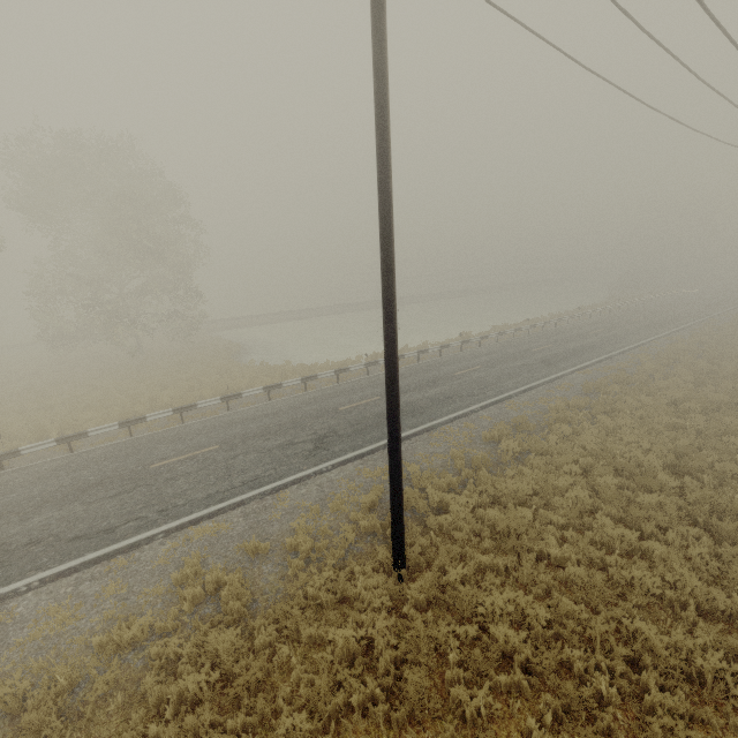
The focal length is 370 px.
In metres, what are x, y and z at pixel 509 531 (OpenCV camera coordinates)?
(3.38, 3.91, 8.90)

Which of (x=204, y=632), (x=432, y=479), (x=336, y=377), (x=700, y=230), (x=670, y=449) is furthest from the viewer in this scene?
(x=700, y=230)

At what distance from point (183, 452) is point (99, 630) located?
266 inches

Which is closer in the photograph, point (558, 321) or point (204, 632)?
point (204, 632)

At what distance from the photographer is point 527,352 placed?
2402 cm

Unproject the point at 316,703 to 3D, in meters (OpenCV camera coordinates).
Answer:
(-0.81, 5.18, 5.70)

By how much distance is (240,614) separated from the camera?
23.7ft

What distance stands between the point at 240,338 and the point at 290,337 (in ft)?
17.7

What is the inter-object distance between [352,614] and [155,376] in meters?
23.1

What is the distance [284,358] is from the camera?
2958 cm

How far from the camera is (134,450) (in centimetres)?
1388

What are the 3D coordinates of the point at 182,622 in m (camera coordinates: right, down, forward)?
(-3.60, 4.90, 7.14)

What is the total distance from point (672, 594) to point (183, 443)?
1475cm

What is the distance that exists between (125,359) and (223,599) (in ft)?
95.4

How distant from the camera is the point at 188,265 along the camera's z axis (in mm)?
31203

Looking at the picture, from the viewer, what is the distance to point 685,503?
9125 millimetres

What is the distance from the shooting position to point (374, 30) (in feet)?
17.0

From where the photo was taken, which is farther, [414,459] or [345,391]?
[345,391]

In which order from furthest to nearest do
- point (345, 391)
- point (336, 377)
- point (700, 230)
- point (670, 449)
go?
1. point (700, 230)
2. point (336, 377)
3. point (345, 391)
4. point (670, 449)

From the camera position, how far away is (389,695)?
5816mm

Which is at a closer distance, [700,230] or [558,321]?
[558,321]

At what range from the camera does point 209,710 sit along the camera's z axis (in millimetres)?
5551
